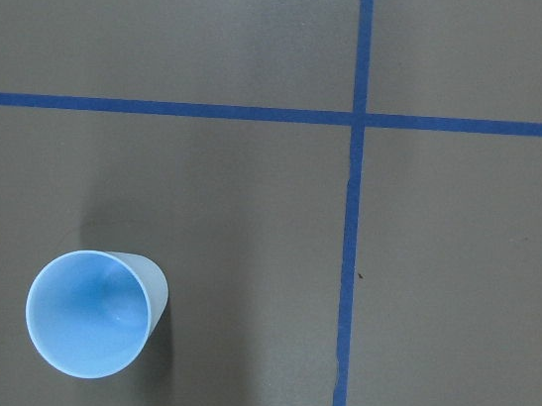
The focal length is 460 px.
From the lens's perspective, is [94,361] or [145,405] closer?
[94,361]

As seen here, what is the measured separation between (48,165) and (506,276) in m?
0.363

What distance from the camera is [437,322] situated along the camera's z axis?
1.144ft

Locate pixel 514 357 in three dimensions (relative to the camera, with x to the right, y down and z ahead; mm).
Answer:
(183, 117, 347)

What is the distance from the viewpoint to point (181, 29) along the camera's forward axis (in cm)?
35.4

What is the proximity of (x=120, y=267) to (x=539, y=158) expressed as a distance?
32.8cm

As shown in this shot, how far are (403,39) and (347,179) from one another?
114 mm

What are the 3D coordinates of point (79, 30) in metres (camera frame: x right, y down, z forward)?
(-0.150, -0.136, 0.356)

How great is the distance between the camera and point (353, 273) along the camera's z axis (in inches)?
13.78

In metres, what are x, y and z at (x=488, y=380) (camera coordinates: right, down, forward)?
(0.164, 0.134, 0.348)

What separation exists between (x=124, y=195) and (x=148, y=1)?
0.500 feet

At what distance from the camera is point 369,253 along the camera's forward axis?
13.78 inches

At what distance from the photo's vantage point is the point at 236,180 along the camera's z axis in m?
0.352

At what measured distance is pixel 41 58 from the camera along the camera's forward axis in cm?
35.6

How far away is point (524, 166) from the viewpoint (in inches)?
13.70

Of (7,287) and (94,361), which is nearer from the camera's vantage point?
(94,361)

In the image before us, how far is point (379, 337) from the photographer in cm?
34.9

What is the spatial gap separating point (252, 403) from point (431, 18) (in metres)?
0.324

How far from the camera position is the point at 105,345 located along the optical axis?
31.4 cm

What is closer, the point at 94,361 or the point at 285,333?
the point at 94,361
